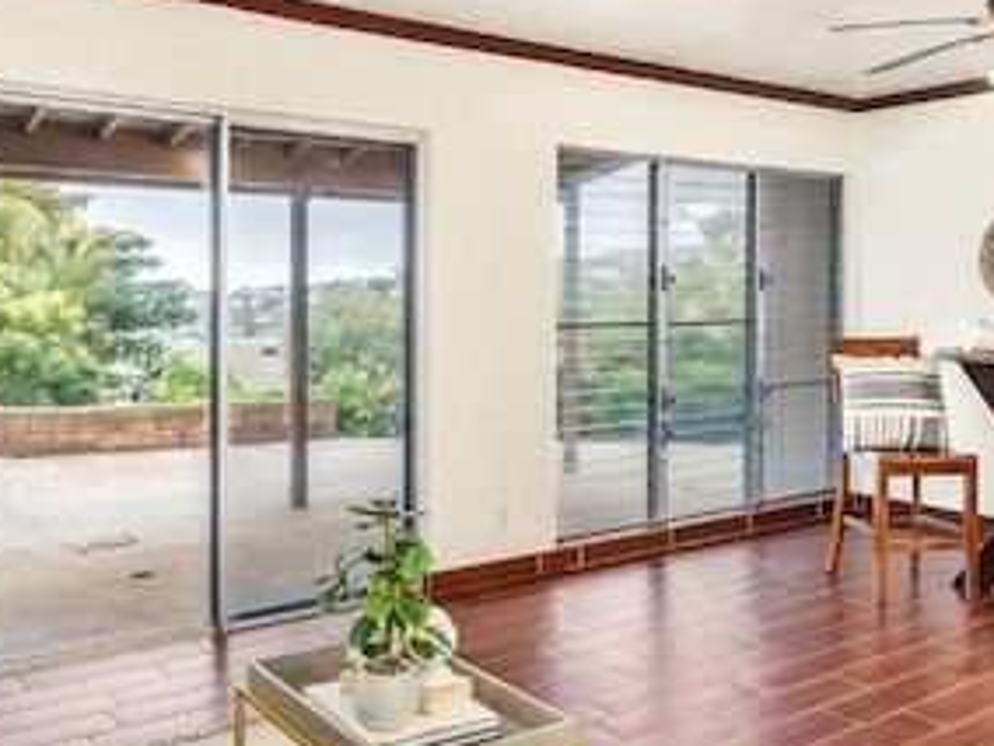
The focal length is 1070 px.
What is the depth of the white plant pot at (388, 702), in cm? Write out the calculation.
Edge pixels: (349, 693), (419, 693)
Real size ≈ 12.3 cm
Size in the image = 419 - 349 = 70 px
Depth = focal length * real size / size in the image = 1070 * 12.3 / 70 = 188.0 cm
